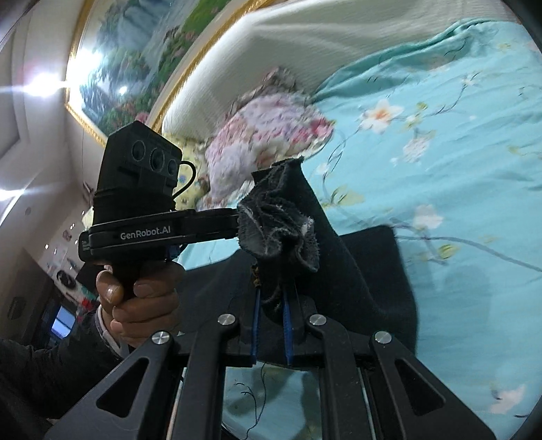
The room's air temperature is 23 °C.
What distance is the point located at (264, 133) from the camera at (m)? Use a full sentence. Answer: Relative to the camera, the point located at (264, 133) sits at a depth of 0.525 meters.
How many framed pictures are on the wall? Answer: One
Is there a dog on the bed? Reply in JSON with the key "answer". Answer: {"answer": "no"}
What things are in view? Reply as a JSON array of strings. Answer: ["robot gripper", "dark cloth", "light blue floral bedding", "pink floral fabric", "framed picture", "hand"]
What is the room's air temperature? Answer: 23 °C
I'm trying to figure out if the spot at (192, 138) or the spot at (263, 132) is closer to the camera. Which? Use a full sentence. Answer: In this photo, of the spot at (192, 138) and the spot at (263, 132), the one closer to the camera is the spot at (263, 132).
